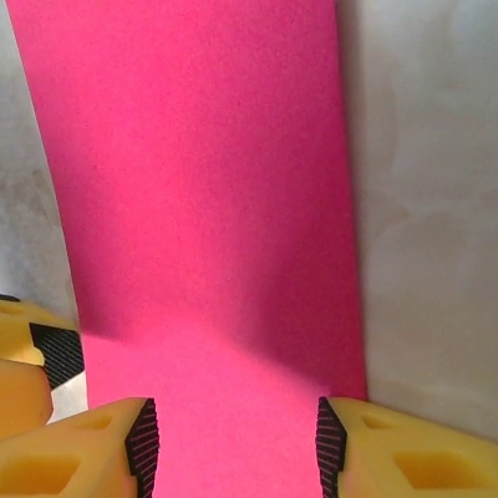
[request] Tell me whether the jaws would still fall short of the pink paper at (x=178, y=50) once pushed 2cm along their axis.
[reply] yes
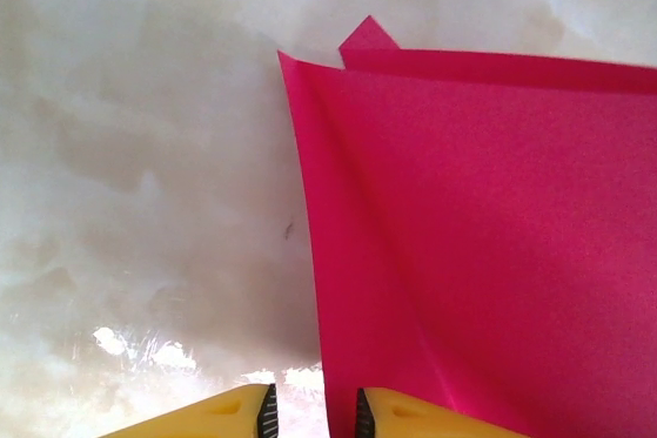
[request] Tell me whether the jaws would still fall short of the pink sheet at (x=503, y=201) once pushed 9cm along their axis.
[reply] no
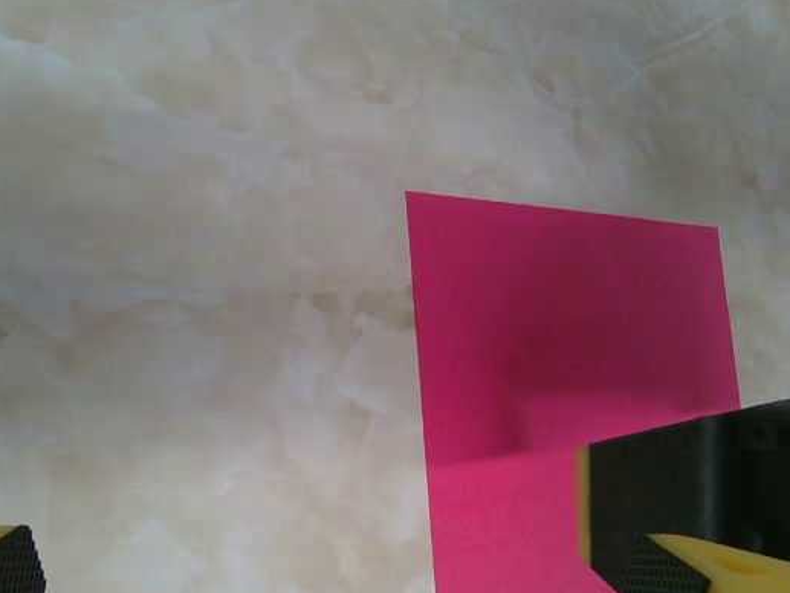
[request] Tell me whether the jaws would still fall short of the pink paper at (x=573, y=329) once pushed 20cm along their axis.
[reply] no
